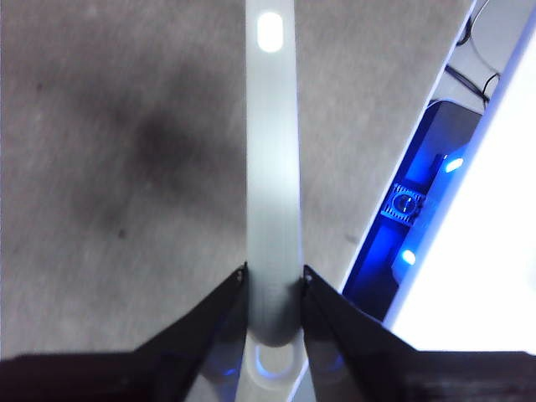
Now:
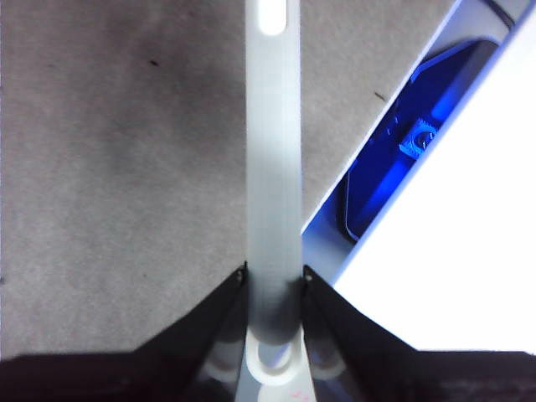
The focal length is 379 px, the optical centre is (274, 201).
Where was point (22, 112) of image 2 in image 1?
out of view
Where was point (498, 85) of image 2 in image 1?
[464, 211]
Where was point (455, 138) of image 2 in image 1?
[433, 268]
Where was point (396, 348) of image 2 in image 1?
on the gripper
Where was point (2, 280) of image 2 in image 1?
out of view
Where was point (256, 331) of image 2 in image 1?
moved
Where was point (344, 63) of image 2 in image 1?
[310, 211]
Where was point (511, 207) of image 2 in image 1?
[503, 329]
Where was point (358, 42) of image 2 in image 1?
[320, 190]
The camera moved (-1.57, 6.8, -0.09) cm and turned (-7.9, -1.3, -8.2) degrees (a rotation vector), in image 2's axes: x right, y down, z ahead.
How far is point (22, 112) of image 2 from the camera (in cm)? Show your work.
In image 1: out of view, so can't triangulate
Depth ≈ 28.6 cm
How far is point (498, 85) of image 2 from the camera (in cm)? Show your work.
In image 1: (464, 211)
Lens distortion: small
Corrected for the turn = (464, 211) rotated by (7.9, 1.3, 8.2) degrees = (475, 187)
Disparity in y = 187 - 85 = 102 px
Pixels from centre = 187 - 201 = -14 px
Depth = (focal length * move down - pixels from centre * move ahead) / disparity = (379 * 6.8 - (-14) * (-0.09)) / 102 = (2577.2 - 1.26) / 102 = 2575.94 / 102 = 25.3 cm
